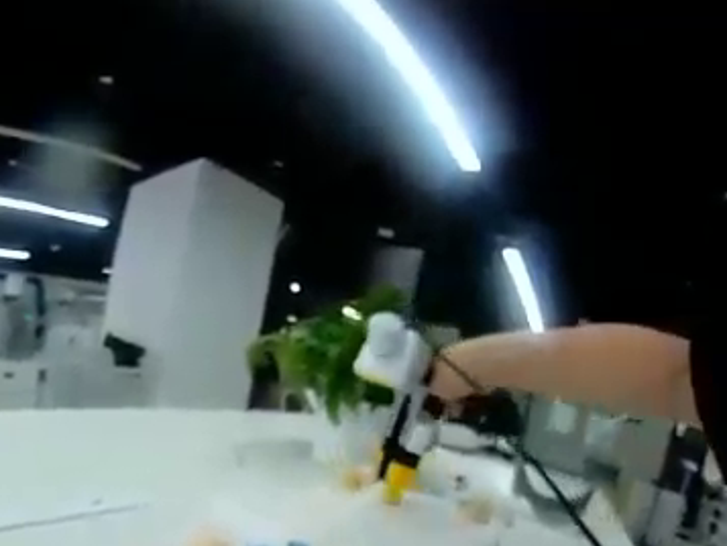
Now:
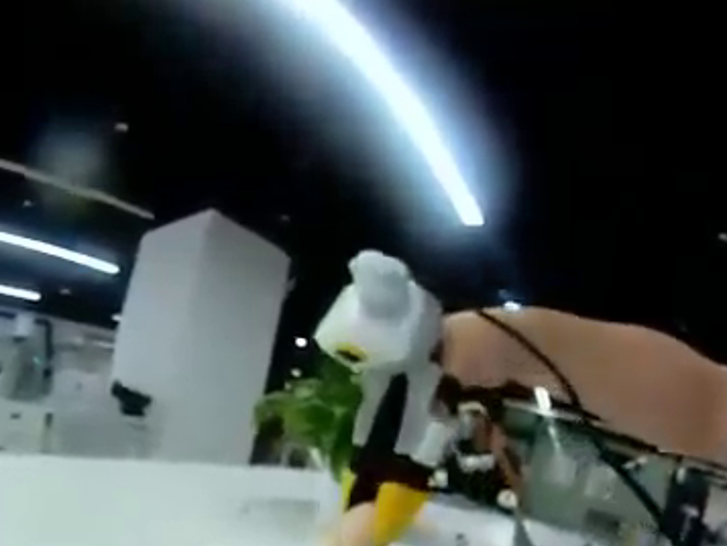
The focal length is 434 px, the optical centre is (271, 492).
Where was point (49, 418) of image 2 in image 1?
[43, 374]
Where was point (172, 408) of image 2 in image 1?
[166, 356]
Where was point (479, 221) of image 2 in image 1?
[477, 167]
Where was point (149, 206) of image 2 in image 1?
[137, 158]
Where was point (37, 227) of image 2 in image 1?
[23, 187]
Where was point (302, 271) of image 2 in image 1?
[296, 217]
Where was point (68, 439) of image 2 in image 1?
[61, 392]
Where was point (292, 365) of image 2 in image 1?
[287, 311]
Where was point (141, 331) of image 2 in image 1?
[133, 282]
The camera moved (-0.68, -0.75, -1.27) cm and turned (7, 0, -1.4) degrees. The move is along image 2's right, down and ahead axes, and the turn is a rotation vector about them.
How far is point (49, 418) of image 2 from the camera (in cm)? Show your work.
Match in image 1: (43, 374)
Lens distortion: too large to triangulate
Depth by eye ≈ 213.6 cm
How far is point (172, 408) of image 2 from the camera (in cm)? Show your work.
Match in image 1: (166, 356)
Lens distortion: too large to triangulate
Depth by eye ≈ 312.4 cm
